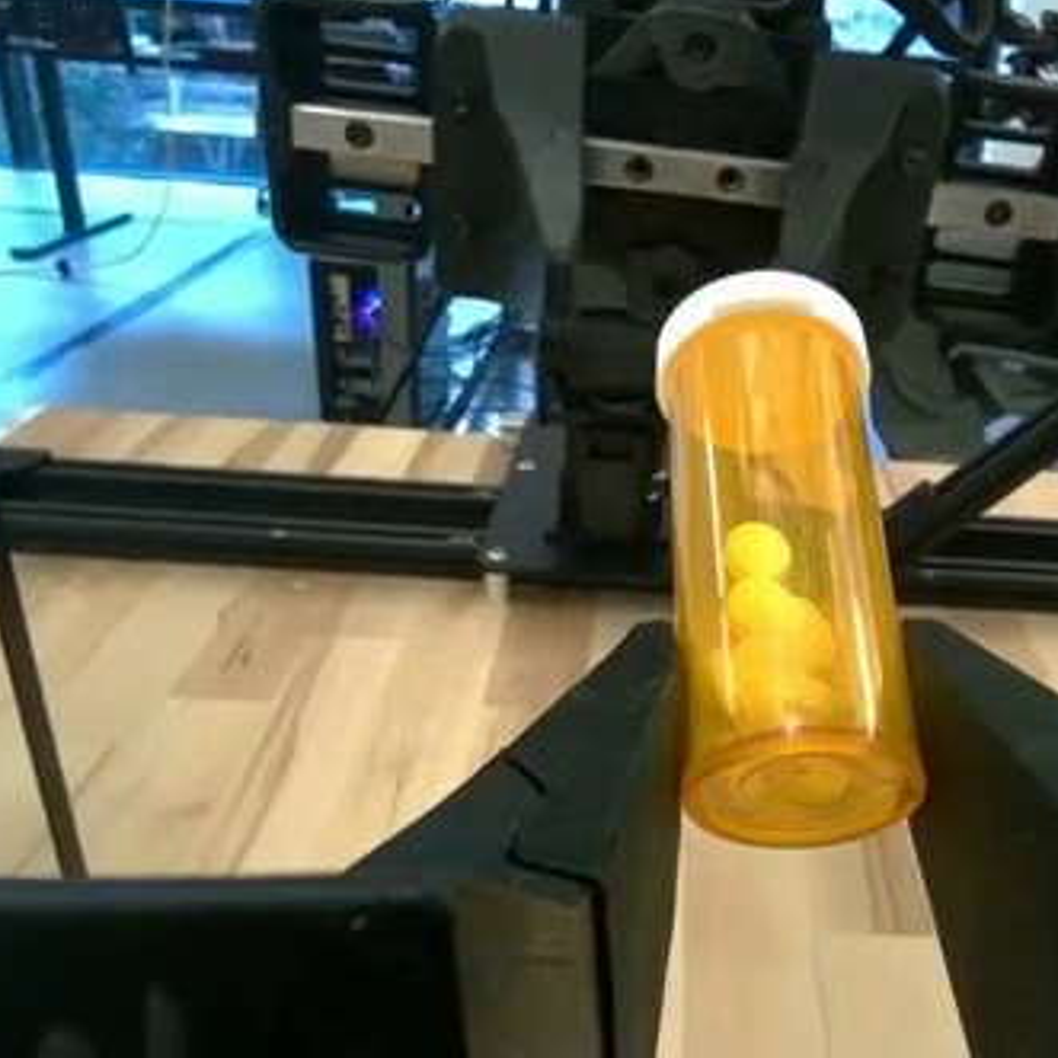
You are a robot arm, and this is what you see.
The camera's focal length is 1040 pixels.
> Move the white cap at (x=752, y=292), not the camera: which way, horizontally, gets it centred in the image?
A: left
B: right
A: left
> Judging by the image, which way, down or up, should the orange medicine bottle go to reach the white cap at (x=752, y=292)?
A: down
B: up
B: up
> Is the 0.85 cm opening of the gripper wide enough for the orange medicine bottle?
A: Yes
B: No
B: No
